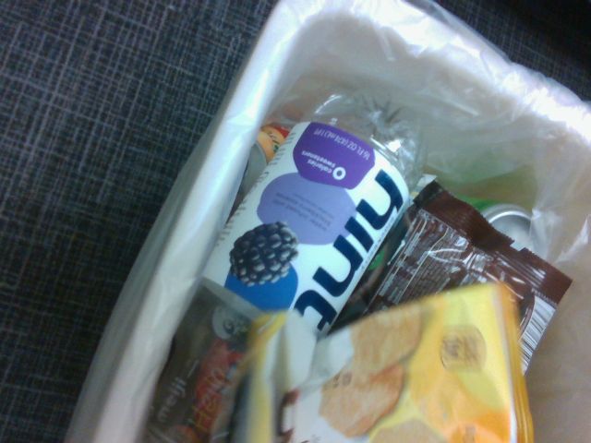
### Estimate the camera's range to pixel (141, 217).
21.3 inches

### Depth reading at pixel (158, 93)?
21.7 inches

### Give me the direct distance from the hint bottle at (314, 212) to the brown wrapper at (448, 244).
2.8 inches

